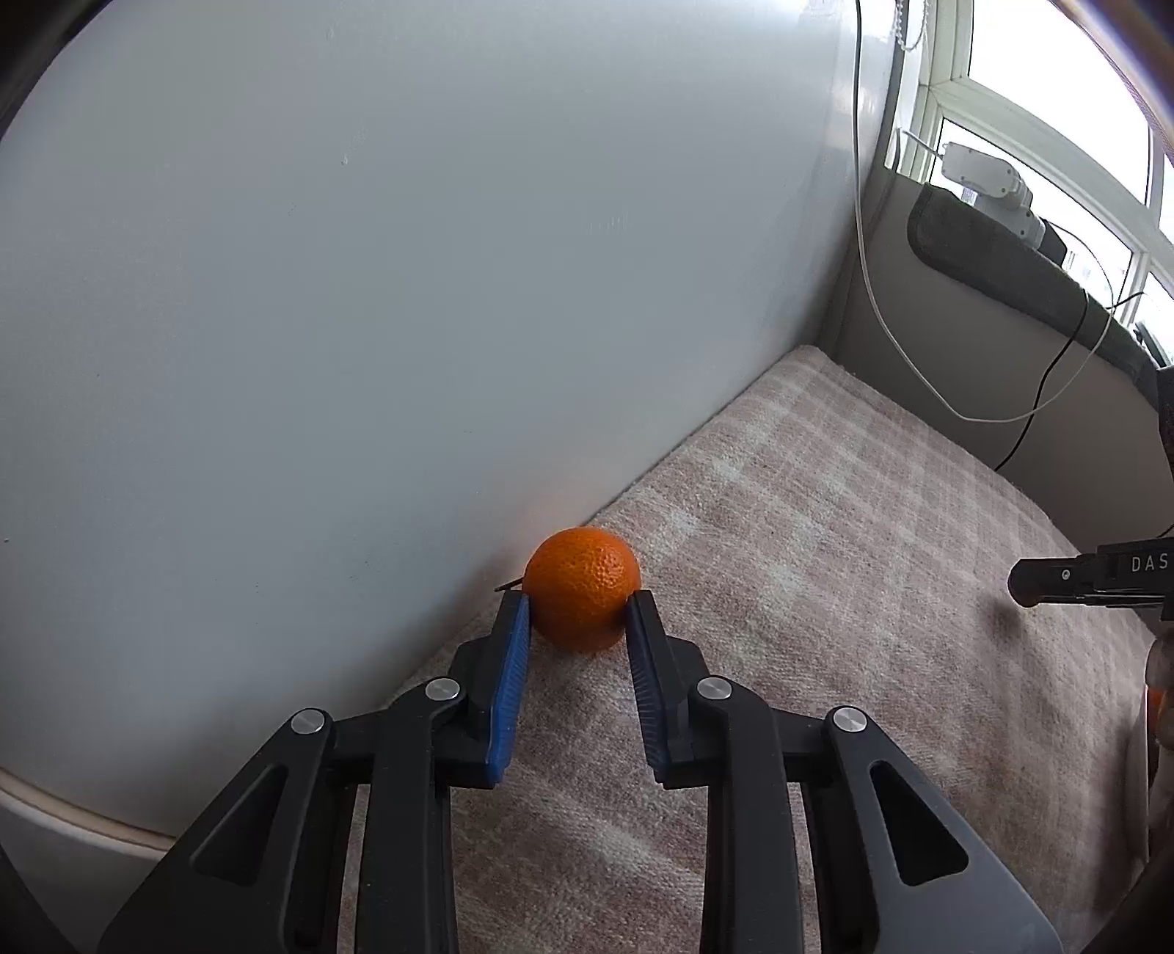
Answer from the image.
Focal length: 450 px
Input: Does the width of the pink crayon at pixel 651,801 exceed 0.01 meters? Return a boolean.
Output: The camera can't see the pink crayon from here.
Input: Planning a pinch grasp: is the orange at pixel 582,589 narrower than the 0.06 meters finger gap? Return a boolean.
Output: True
